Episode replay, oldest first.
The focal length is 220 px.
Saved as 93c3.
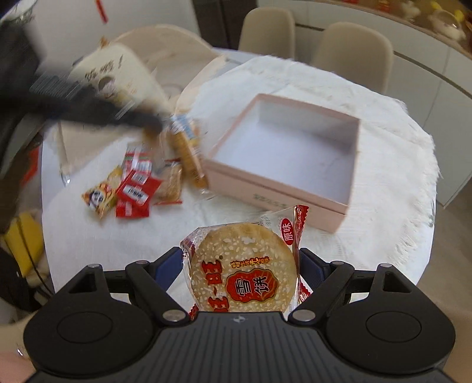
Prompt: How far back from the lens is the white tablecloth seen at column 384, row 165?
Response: About 0.337 m

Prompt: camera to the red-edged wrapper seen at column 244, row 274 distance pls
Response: About 0.109 m

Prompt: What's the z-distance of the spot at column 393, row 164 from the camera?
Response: About 0.335 m

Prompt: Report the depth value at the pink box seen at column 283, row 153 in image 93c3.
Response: About 0.386 m

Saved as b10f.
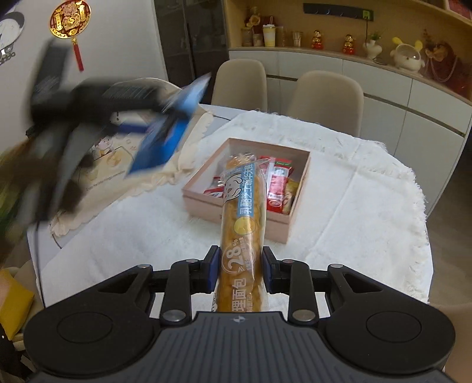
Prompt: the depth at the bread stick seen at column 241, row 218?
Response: About 0.136 m

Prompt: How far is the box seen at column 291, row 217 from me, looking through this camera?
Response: About 0.330 m

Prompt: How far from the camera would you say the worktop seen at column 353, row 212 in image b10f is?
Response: About 0.398 m

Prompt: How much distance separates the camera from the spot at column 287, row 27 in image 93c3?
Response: About 0.986 m

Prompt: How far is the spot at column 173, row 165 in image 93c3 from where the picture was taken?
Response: About 0.387 m

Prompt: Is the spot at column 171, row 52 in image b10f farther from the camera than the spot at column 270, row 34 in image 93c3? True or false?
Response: True

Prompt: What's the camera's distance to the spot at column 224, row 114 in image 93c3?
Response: About 0.480 m

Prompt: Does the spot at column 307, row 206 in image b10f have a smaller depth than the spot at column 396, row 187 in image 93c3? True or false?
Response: False

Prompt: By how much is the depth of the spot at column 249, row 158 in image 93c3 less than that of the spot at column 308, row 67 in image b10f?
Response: 0.733 m

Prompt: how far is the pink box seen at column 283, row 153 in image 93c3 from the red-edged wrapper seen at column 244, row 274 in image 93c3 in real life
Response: About 0.312 m

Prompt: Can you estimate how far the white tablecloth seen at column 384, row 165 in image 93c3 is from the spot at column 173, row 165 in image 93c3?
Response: About 0.388 m

